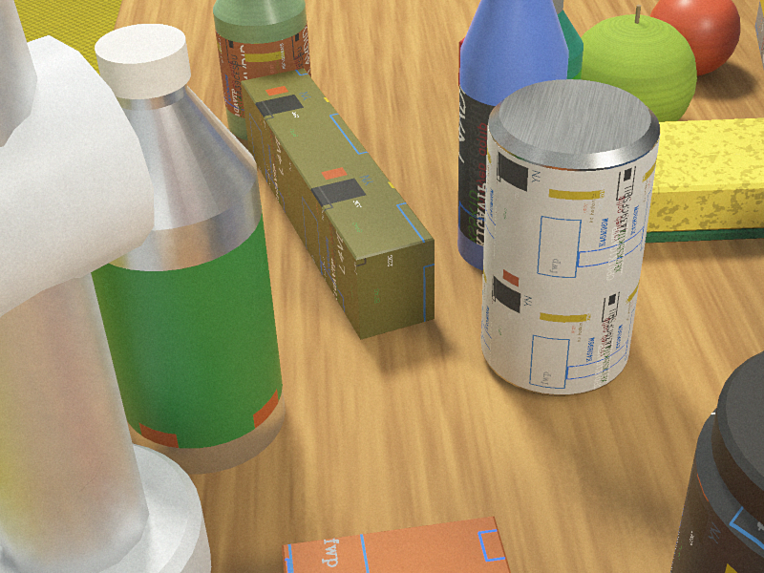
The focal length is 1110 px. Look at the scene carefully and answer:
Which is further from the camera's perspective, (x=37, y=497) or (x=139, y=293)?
(x=139, y=293)

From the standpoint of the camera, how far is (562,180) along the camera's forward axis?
407mm

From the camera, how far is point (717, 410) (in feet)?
1.006

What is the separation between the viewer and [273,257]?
22.26 inches

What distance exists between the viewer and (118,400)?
352 millimetres

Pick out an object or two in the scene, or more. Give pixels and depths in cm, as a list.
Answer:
- box [340,204]: 51.6 cm
- can [564,233]: 42.1 cm

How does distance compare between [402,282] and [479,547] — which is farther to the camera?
[402,282]

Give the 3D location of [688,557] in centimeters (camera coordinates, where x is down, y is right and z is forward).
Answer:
(8.0, 9.0, 32.6)

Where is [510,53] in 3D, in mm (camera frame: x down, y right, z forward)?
(-101, 56, 478)

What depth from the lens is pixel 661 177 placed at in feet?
1.811

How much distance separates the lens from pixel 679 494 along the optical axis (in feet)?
1.422

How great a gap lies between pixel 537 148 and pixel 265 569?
18.6 centimetres

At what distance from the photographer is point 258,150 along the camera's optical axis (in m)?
0.620

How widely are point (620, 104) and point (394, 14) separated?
0.390m

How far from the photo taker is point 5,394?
315 millimetres

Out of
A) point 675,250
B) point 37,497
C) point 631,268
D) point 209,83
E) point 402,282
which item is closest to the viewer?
point 37,497

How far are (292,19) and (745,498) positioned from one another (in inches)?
16.23

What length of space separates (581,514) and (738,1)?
0.500 meters
